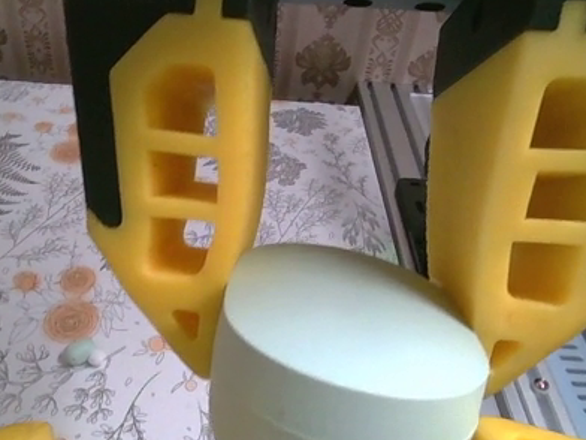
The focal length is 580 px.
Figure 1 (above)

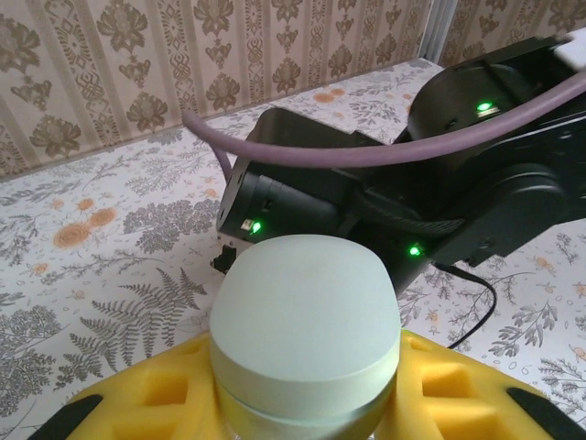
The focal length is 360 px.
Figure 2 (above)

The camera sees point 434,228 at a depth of 15.5cm.
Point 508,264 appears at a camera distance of 43.7cm.
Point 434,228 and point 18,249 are 47.6cm apart.
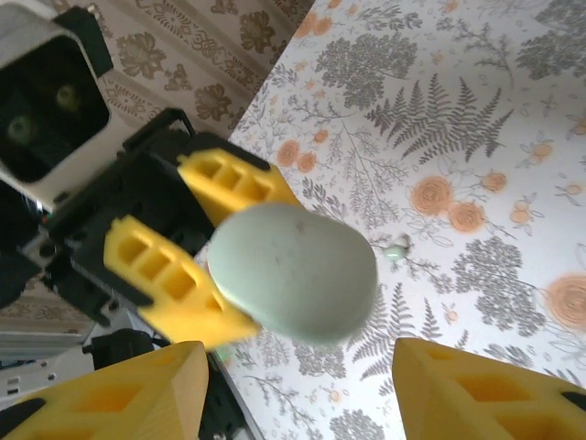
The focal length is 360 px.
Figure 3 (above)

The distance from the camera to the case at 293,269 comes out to 10.7cm.
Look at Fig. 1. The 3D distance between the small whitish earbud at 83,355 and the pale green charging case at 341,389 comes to 34.9cm.
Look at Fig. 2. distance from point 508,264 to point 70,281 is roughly 51.6cm
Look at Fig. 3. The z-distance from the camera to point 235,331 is 12.1cm.
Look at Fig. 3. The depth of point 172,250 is 13.0cm.
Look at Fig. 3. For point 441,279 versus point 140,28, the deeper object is point 140,28.
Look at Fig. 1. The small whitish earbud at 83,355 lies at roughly 37.7cm from the camera.
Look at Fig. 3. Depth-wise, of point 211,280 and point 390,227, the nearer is point 211,280.
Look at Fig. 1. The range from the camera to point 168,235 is 9.5cm.
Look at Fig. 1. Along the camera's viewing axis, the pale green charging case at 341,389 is 6.9cm out.
